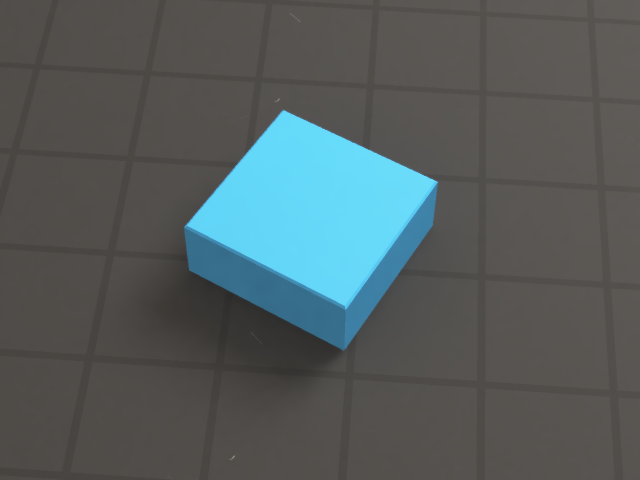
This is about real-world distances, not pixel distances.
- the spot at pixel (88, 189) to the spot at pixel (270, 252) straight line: 0.09 m.
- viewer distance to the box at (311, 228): 0.47 m.
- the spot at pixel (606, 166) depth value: 0.52 m.
